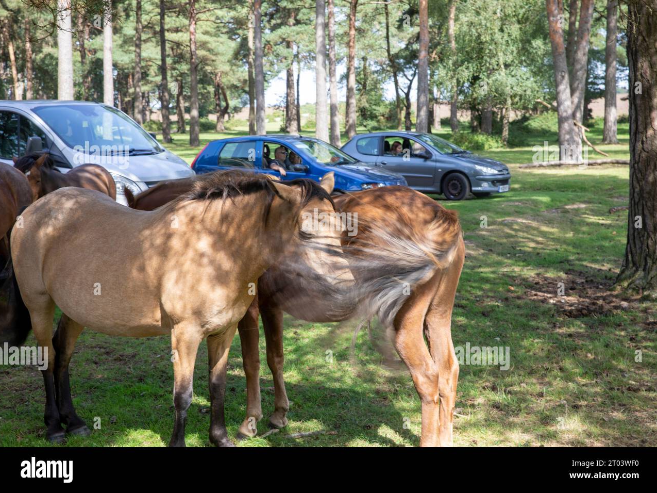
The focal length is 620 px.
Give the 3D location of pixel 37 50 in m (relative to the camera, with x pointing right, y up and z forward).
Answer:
(-22.92, 15.42, 48.61)

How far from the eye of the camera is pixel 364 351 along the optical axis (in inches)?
242

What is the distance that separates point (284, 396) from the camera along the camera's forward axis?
466cm

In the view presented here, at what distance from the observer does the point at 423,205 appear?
163 inches

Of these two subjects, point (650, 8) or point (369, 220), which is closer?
point (369, 220)

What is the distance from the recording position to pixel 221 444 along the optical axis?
13.8 ft

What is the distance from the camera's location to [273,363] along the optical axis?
15.3ft

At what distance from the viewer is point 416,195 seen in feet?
14.1

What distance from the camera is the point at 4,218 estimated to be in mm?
6351

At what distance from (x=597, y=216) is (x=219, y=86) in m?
50.3

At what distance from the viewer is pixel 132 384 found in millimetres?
5445

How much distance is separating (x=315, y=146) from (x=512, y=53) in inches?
935

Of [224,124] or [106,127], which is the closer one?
[106,127]

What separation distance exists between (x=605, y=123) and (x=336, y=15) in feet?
77.6

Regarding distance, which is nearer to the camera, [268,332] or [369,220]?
[369,220]

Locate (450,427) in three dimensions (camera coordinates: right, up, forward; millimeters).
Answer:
(805, -1191, 4057)

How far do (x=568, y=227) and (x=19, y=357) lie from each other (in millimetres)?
10658

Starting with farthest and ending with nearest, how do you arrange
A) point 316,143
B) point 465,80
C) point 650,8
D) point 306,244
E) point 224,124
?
point 224,124 → point 465,80 → point 316,143 → point 650,8 → point 306,244

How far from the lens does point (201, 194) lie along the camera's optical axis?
377 centimetres

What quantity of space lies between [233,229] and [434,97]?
55.9 metres

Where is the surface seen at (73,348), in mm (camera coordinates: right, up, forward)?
(-1850, -742, 4469)

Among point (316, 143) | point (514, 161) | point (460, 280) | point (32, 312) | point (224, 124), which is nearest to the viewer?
point (32, 312)

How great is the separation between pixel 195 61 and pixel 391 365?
124 feet
